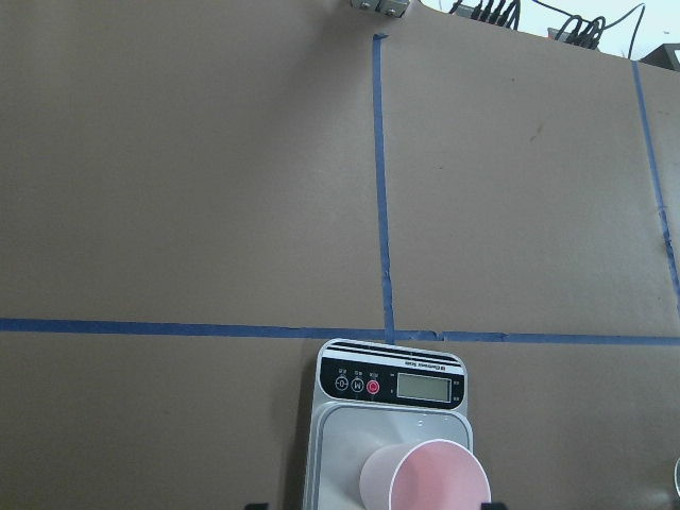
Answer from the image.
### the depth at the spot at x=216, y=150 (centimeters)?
Maybe 47.1 centimeters.

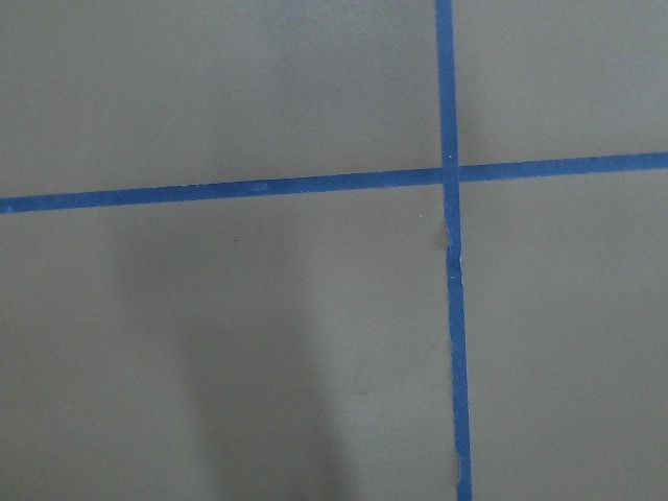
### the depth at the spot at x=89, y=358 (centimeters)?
Maybe 32.3 centimeters.

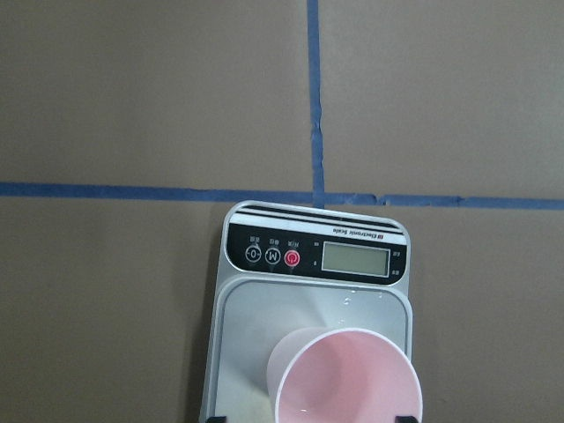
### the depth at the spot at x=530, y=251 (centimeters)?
Maybe 36.8 centimeters.

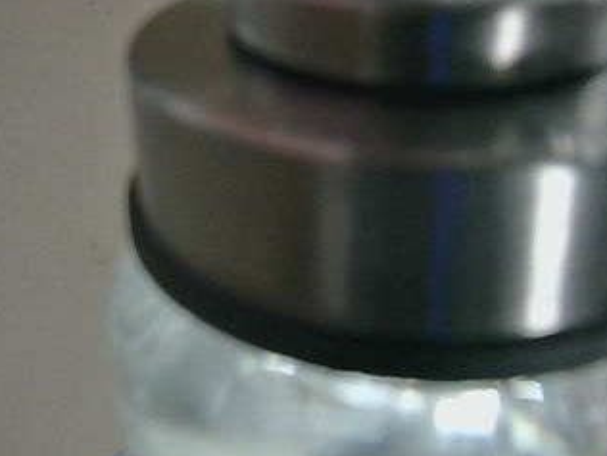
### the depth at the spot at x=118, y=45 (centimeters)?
Maybe 41.4 centimeters.

